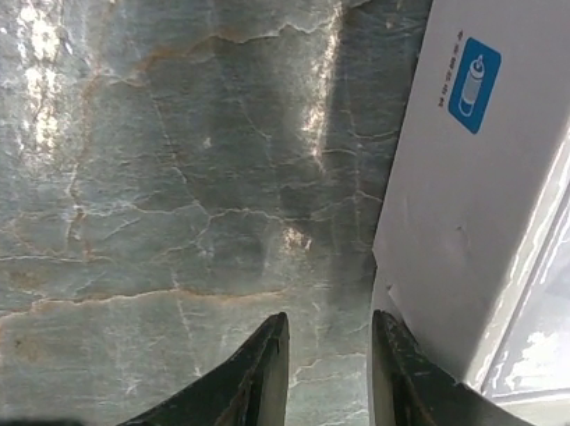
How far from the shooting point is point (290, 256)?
15.9 cm

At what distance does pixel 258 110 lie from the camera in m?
0.136

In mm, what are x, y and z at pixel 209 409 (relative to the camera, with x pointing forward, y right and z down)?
(82, -11, 30)

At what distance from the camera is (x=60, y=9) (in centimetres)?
11.9

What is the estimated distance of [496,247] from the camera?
97mm

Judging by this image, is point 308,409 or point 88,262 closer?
point 88,262

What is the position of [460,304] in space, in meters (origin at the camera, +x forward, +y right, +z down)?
(0.108, 0.036, 0.019)

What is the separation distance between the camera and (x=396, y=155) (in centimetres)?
14.7

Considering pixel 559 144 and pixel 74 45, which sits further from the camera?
pixel 74 45

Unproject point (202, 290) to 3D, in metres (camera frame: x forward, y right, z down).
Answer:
(0.159, -0.024, 0.023)

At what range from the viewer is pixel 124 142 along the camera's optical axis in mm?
134

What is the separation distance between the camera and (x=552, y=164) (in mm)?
84

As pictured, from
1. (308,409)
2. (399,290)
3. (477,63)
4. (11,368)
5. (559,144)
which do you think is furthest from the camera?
(308,409)

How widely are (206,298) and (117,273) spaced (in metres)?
0.026

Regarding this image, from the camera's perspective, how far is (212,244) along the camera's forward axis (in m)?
0.152

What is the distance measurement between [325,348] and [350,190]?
59 mm

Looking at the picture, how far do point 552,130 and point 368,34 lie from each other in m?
0.060

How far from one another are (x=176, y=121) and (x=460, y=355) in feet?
0.275

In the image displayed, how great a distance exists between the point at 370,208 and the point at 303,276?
0.029m

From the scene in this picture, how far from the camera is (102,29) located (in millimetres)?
122

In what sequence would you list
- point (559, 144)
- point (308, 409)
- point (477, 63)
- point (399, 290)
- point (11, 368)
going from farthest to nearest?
point (308, 409), point (11, 368), point (399, 290), point (477, 63), point (559, 144)

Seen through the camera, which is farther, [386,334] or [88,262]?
[88,262]

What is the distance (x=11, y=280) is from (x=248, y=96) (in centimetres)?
7.8
